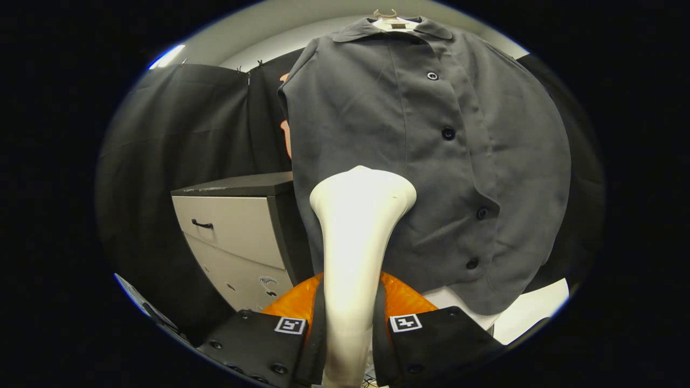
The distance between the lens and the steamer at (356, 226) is 120 mm.
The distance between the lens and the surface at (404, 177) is 194 mm.
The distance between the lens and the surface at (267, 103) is 958 mm.
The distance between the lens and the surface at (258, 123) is 1016 mm.
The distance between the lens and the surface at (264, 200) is 242 mm.
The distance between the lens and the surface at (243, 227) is 283 mm.
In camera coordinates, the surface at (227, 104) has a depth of 810 mm.
